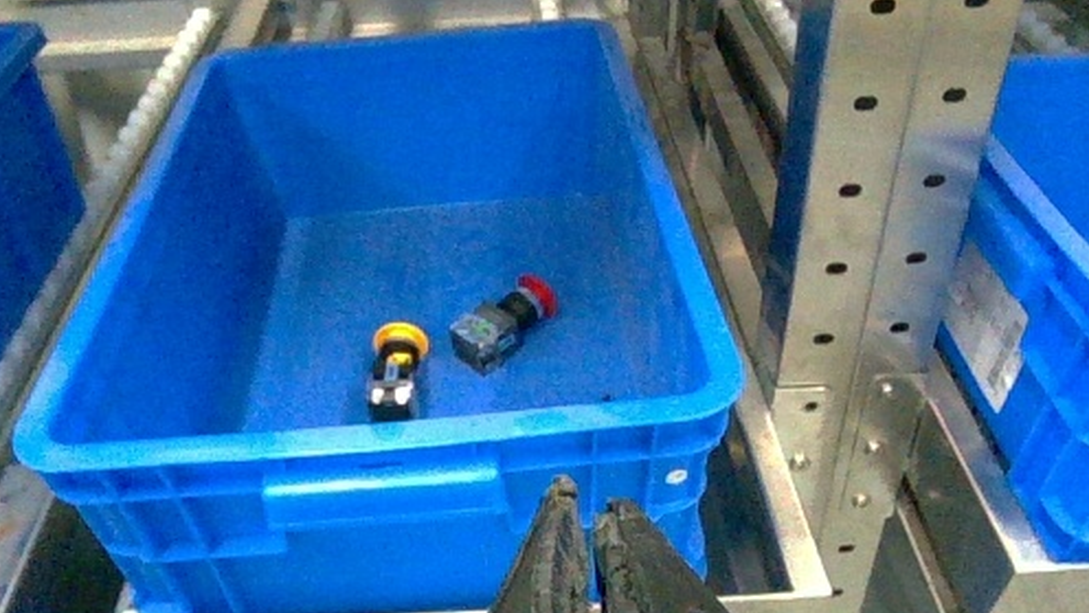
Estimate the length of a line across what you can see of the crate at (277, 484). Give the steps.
True size ≈ 32.2 cm
Edges: (54, 354), (715, 297)
Apparent size = sqrt((715 - 54)^2 + (354 - 297)^2) = 663 px
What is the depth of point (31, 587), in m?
0.489
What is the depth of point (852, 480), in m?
0.600
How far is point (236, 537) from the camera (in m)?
0.419
